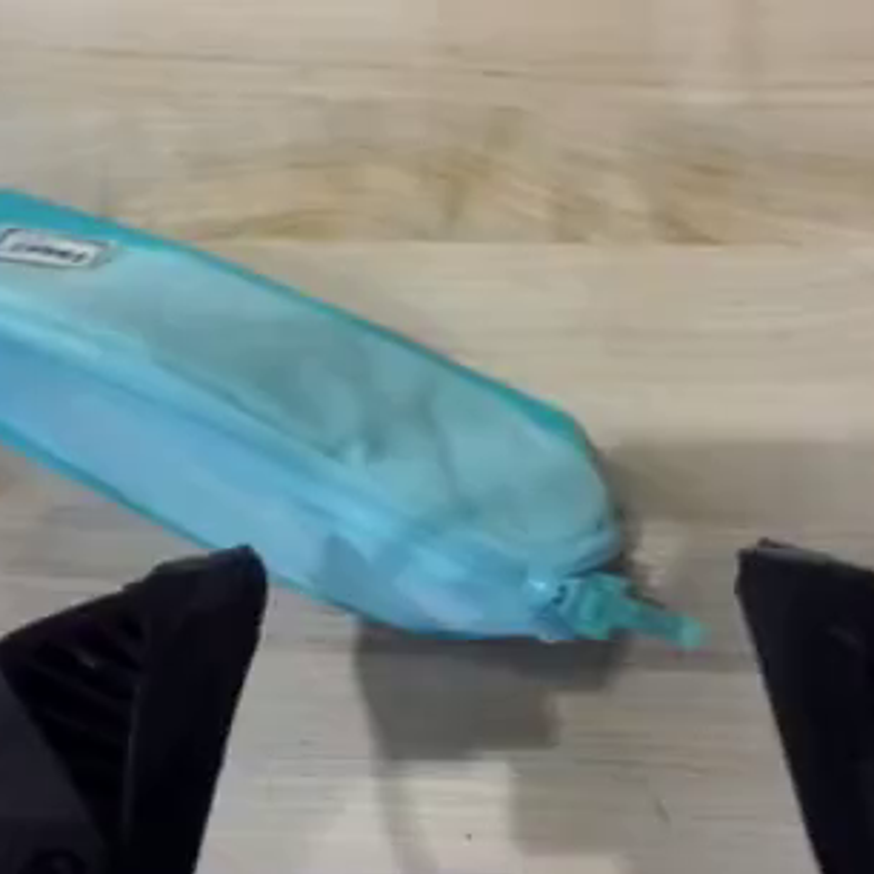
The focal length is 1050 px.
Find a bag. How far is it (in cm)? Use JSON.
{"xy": [269, 424], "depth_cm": 25.8}
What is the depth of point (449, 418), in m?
0.28
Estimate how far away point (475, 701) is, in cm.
33.5
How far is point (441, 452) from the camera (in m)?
0.27
